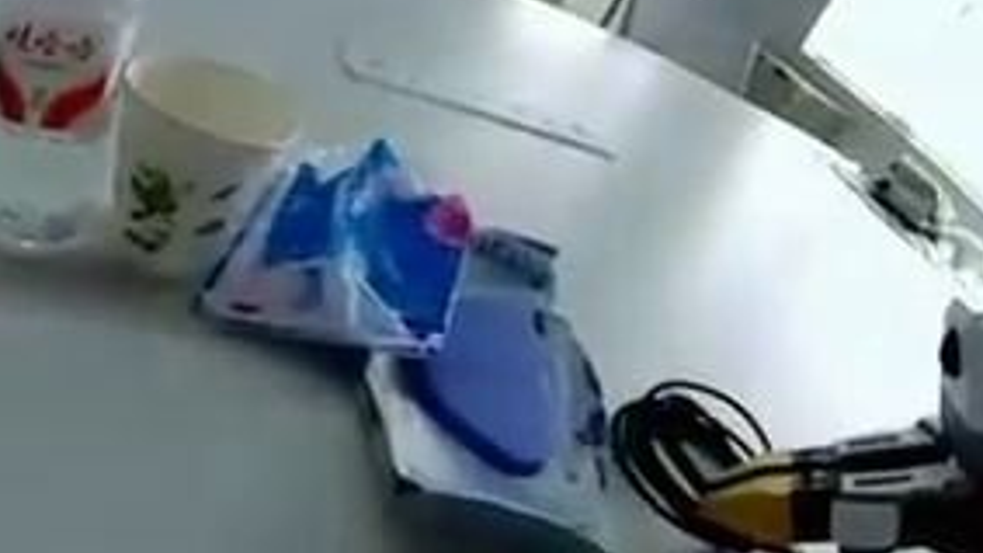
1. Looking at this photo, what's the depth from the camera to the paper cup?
262 mm
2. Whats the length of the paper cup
90 mm
